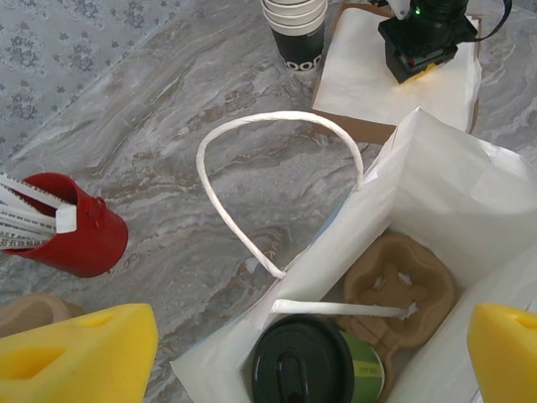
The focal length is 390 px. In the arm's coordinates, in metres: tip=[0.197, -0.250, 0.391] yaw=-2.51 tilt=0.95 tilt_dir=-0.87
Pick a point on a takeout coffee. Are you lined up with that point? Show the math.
Takeout coffee: at (303, 372)
Going straight down, the gripper lands at: (338, 368)
Gap right in the picture ~ -0.026 m
Gap up in the picture ~ -0.002 m
Picture right, in the arm's axes = (cos(yaw), sin(yaw)) = (cos(-2.51), sin(-2.51)) = (-0.807, -0.590)
Picture up, in the arm's axes = (-sin(yaw), cos(yaw)) = (0.590, -0.807)
Move = gap right * picture right + gap up * picture up = -0.026 * (-0.807, -0.590) + (-0.002) * (0.590, -0.807) = (0.020, 0.017) m
New position = tip + move = (0.197, -0.250) + (0.020, 0.017) = (0.217, -0.233) m
Length of the move = sqrt(0.020**2 + 0.017**2) = 0.026 m
Lined up (within 0.02 m)? 0.026 >= 0.02, so no
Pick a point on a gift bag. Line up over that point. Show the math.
Gift bag: at (479, 190)
Going straight down, the gripper lands at: (338, 368)
Gap right in the picture ~ 0.102 m
Gap up in the picture ~ 0.107 m
Picture right, in the arm's axes = (cos(yaw), sin(yaw)) = (cos(-2.51), sin(-2.51)) = (-0.807, -0.590)
Picture up, in the arm's axes = (-sin(yaw), cos(yaw)) = (0.590, -0.807)
Move = gap right * picture right + gap up * picture up = 0.102 * (-0.807, -0.590) + 0.107 * (0.590, -0.807) = (-0.019, -0.147) m
New position = tip + move = (0.197, -0.250) + (-0.019, -0.147) = (0.178, -0.397) m
Length of the move = sqrt((-0.019)**2 + (-0.147)**2) = 0.148 m
Lined up to begin with (within 0.02 m)? 0.148 >= 0.02, so no
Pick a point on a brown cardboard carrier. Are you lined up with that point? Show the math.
Brown cardboard carrier: at (400, 283)
Going straight down, the gripper lands at: (338, 368)
Gap right in the picture ~ 0.071 m
Gap up in the picture ~ 0.097 m
Picture right, in the arm's axes = (cos(yaw), sin(yaw)) = (cos(-2.51), sin(-2.51)) = (-0.807, -0.590)
Picture up, in the arm's axes = (-sin(yaw), cos(yaw)) = (0.590, -0.807)
Move = gap right * picture right + gap up * picture up = 0.071 * (-0.807, -0.590) + 0.097 * (0.590, -0.807) = (0.000, -0.120) m
New position = tip + move = (0.197, -0.250) + (0.000, -0.120) = (0.197, -0.370) m
Length of the move = sqrt(0.000**2 + (-0.120)**2) = 0.120 m
Lined up (within 0.02 m)? 0.120 >= 0.02, so no
